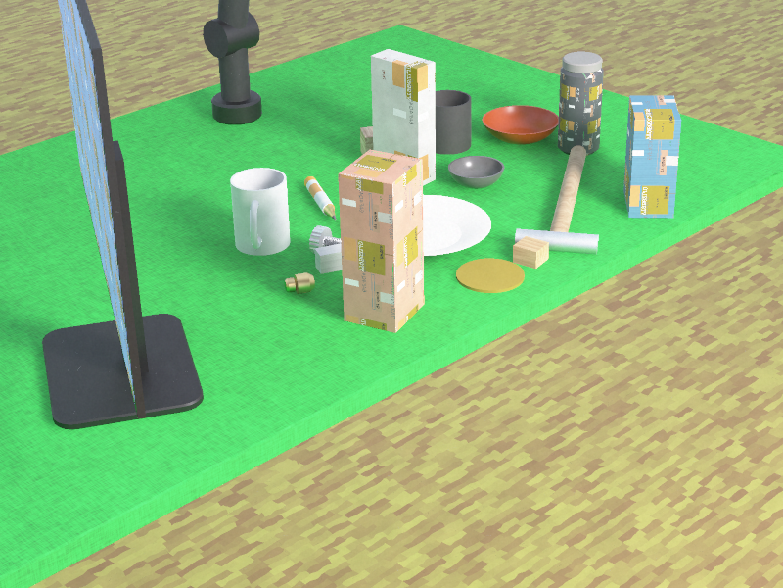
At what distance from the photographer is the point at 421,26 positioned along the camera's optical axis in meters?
5.673

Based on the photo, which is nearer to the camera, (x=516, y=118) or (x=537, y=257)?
(x=537, y=257)

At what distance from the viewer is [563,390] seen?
11.097 feet

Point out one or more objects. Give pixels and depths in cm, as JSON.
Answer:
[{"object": "jar", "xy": [580, 102], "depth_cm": 221.8}, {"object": "marker", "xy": [320, 197], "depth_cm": 211.4}]

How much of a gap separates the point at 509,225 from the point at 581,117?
272 millimetres

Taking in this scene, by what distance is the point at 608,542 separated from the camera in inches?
113.98

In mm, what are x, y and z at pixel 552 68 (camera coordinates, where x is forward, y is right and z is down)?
(5245, 575, -806)

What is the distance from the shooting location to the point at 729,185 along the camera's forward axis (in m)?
2.161

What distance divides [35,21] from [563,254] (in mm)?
4314

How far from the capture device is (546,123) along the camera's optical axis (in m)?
2.346

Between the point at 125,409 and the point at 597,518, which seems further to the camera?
the point at 597,518

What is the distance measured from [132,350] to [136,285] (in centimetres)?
28.7

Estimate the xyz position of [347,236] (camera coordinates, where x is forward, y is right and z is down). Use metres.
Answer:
(1.771, -0.053, -0.069)

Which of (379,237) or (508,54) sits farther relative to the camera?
(508,54)

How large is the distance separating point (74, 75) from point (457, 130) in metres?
0.766

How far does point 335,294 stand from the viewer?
74.58 inches

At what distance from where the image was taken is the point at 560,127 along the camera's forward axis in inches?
89.00

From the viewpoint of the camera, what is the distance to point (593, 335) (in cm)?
359.7
